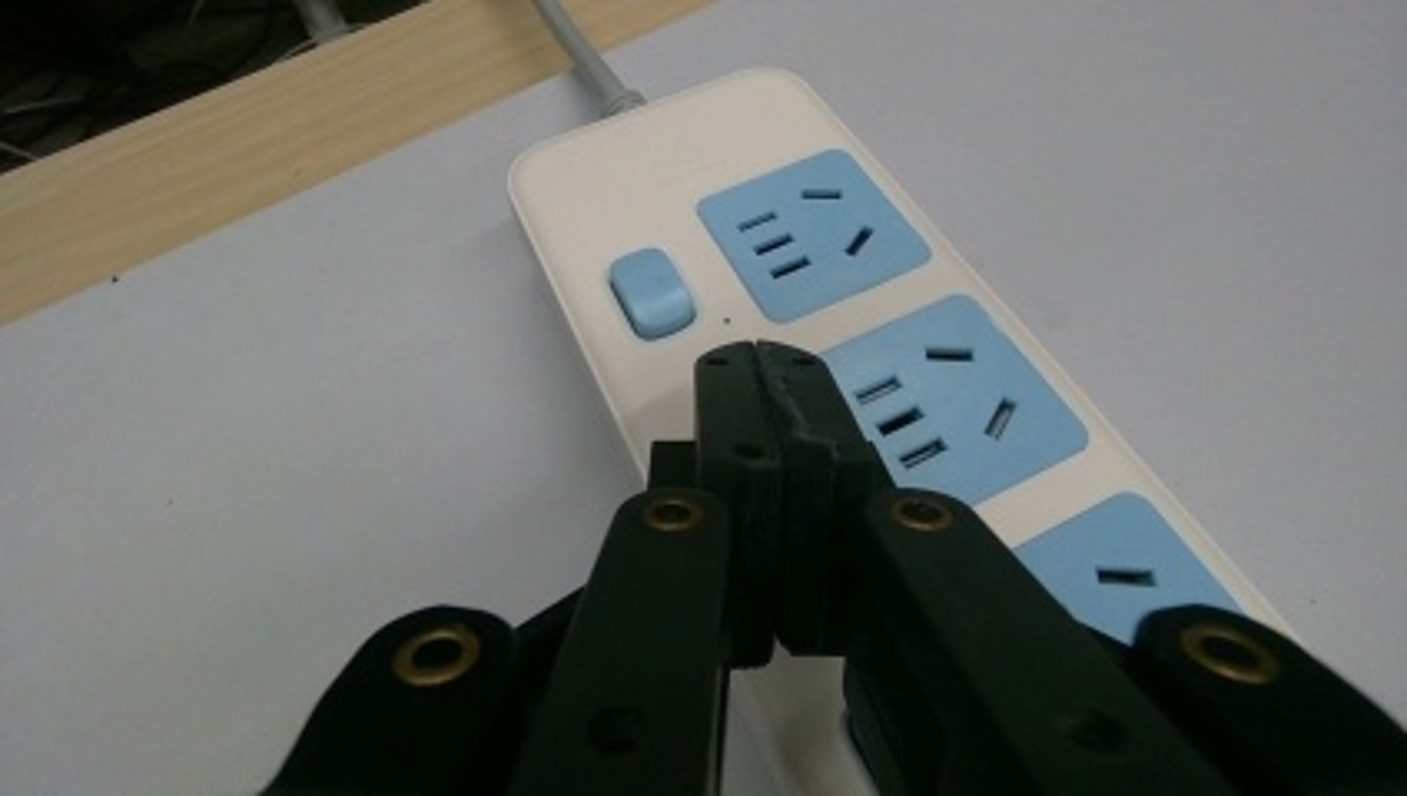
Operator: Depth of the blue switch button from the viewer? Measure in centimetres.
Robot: 13 cm
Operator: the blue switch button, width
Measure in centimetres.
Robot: 1 cm
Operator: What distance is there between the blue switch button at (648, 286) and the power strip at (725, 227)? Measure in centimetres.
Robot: 2 cm
